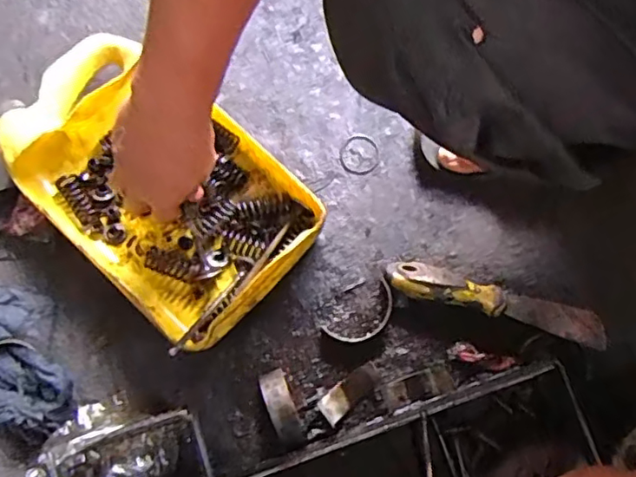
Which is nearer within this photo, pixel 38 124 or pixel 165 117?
pixel 165 117

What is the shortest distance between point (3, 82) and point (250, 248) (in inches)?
12.73

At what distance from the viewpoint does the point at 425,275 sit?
529 millimetres

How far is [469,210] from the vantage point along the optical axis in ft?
1.869

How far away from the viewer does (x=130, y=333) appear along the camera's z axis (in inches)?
21.88

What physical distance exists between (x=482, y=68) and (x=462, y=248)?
344 mm

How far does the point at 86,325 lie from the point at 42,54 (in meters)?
0.286

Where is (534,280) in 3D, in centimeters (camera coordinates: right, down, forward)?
(20.4, 4.0, 55.2)

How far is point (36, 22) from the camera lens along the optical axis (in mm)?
626

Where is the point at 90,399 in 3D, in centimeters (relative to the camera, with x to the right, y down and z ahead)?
(-20.8, 14.8, 53.9)

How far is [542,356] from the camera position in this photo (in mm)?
530

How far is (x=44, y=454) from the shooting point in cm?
47.4

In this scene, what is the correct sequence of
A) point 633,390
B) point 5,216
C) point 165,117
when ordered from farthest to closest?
point 5,216 > point 633,390 > point 165,117

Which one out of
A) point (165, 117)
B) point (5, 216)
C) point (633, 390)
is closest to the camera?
point (165, 117)

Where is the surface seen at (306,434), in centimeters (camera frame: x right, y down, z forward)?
(-1.0, 17.7, 52.7)

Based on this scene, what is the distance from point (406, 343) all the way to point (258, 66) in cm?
31.8

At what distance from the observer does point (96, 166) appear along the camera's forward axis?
0.578 metres

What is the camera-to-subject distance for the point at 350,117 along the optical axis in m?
0.590

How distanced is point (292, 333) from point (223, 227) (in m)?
0.120

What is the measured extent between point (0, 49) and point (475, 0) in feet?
1.889

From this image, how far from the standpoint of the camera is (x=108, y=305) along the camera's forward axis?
22.14 inches

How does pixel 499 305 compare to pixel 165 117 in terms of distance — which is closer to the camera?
pixel 165 117
